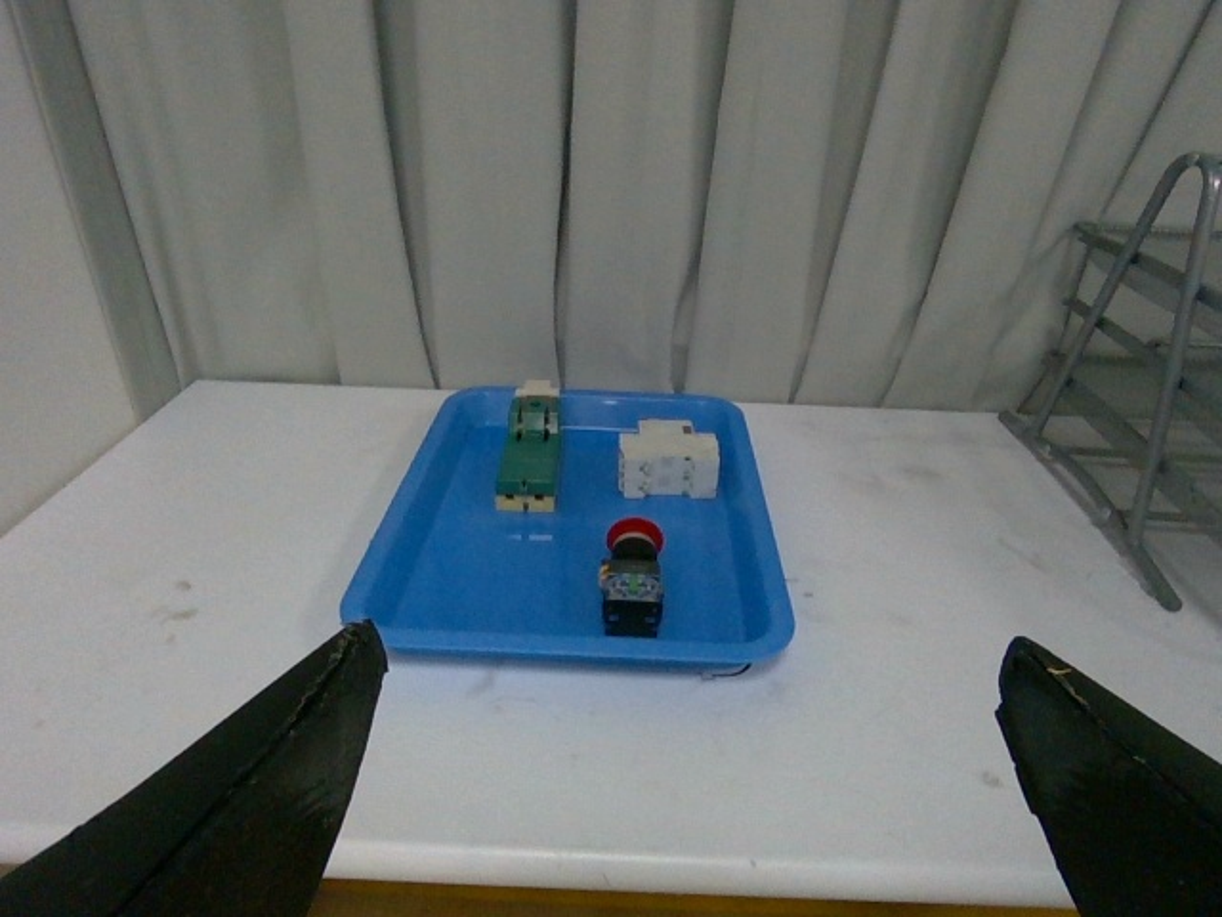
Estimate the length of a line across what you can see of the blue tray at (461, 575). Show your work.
Real size ≈ 25.9 cm
Edge pixels: (387, 512), (774, 540)
Size in the image = √((774 − 387)² + (540 − 512)²) = 388 px
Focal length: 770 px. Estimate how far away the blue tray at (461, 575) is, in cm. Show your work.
Depth = focal length × real size / size in the image = 770 × 25.9 / 388 = 51.4 cm
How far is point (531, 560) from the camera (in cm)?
52.6
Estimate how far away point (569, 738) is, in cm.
40.2
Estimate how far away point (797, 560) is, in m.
0.538
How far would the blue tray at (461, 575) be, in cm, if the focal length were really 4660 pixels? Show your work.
Depth = focal length × real size / size in the image = 4660 × 25.9 / 388 = 311.1 cm
